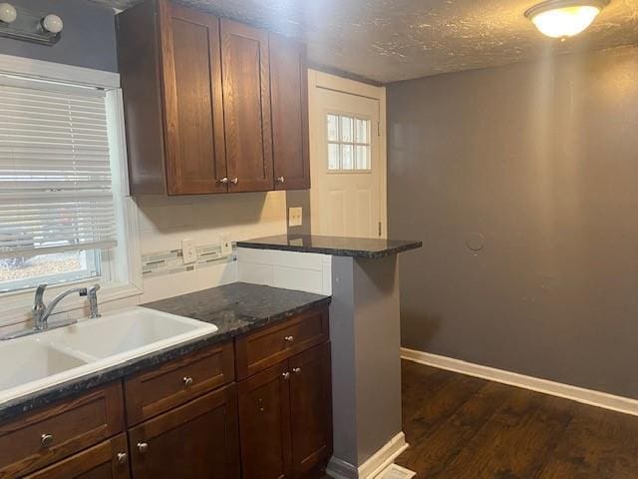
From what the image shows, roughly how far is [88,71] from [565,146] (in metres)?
2.60

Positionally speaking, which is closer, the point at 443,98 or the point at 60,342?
the point at 60,342

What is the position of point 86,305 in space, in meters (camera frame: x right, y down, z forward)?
(-0.94, 0.27, 1.95)

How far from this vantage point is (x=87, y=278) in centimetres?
205

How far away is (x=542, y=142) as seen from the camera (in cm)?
299

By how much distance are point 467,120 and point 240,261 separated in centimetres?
182

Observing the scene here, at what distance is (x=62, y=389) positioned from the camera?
1.31 meters

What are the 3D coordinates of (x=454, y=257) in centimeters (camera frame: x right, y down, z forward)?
(95, 13, 342)

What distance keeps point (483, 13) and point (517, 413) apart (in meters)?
2.19

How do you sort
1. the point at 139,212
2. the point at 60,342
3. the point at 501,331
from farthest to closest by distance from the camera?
the point at 501,331
the point at 139,212
the point at 60,342

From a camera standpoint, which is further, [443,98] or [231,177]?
[443,98]

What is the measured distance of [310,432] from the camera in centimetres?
219

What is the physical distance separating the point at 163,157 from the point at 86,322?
2.31 feet

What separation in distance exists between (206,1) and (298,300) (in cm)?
130

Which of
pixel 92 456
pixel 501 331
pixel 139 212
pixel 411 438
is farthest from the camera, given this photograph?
pixel 501 331

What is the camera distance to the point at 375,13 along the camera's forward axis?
2117mm

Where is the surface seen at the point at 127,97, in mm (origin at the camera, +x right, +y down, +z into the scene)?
(-805, -596, 2031)

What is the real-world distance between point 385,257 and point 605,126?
160 centimetres

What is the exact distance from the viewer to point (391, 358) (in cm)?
244

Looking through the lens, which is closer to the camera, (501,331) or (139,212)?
(139,212)

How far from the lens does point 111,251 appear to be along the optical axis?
6.98 ft

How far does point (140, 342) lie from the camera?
2.00 m

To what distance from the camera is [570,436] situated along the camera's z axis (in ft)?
8.55
